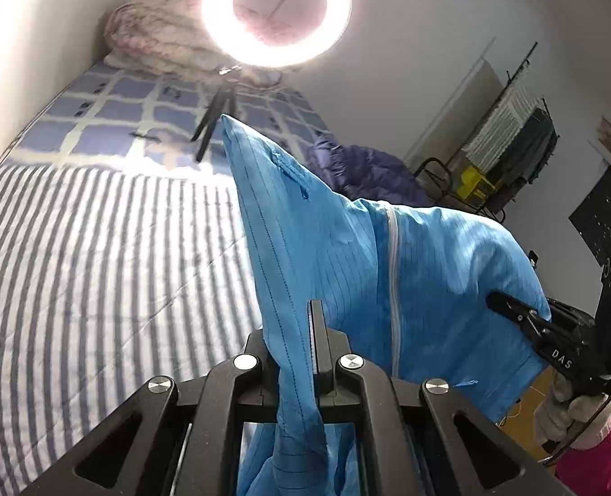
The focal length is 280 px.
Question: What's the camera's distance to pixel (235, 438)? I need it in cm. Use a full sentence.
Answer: The depth of pixel (235, 438) is 5.3 cm.

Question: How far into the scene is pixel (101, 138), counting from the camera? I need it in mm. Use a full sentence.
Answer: The camera sees pixel (101, 138) at a depth of 419 mm.

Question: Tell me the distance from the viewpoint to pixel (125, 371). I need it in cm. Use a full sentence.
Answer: From the viewpoint of this photo, pixel (125, 371) is 22.4 cm away.

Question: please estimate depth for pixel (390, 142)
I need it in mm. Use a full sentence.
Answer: Measured from the camera, pixel (390, 142) is 1989 mm away.

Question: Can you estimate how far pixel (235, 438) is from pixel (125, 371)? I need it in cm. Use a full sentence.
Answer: The Euclidean distance from pixel (125, 371) to pixel (235, 438) measures 25.5 cm.

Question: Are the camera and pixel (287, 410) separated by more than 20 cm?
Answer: nope

